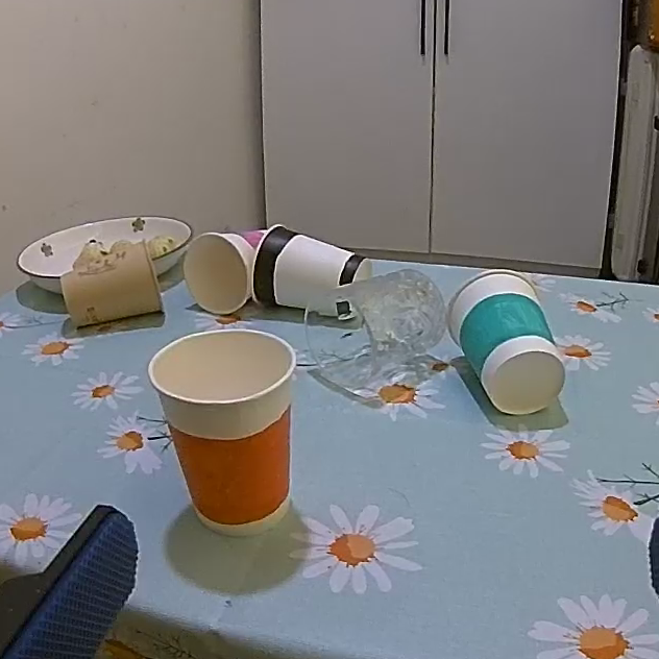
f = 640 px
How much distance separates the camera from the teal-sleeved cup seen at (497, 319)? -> about 43.5 centimetres
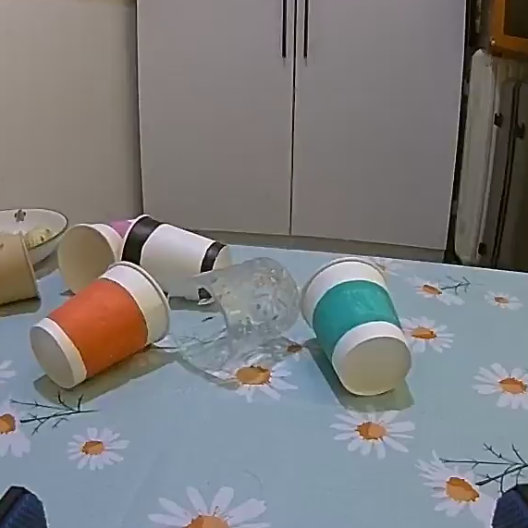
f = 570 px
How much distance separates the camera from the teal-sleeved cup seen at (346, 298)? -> about 41.3 centimetres
